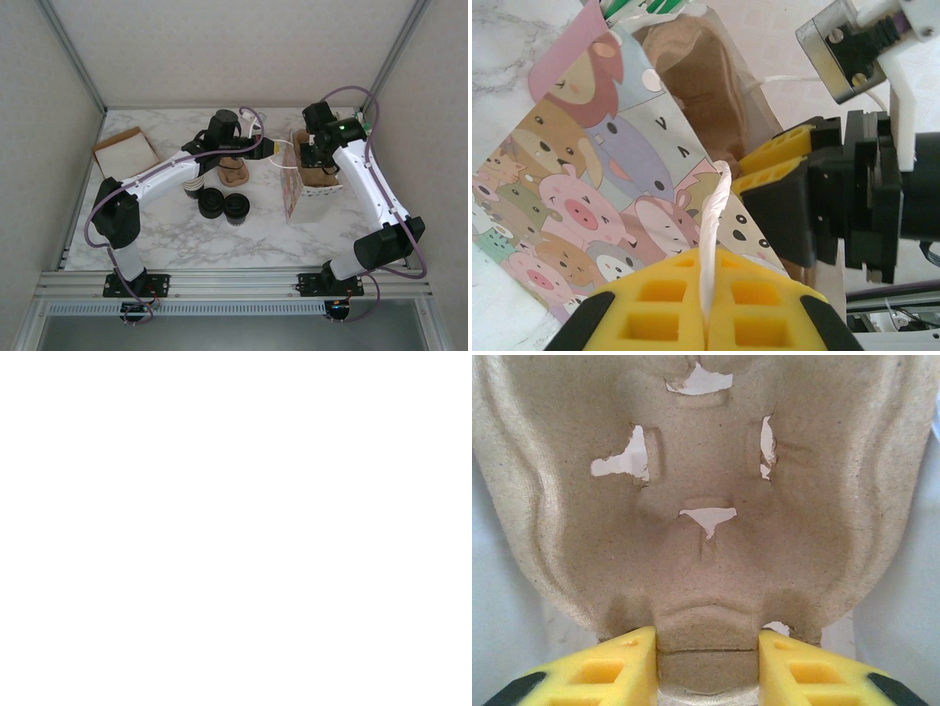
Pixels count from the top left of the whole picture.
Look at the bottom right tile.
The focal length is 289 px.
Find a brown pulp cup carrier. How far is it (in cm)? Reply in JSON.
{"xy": [706, 465], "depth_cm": 10.2}
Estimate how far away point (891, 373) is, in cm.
6.0
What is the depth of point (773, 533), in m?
0.099
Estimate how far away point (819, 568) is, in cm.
8.3
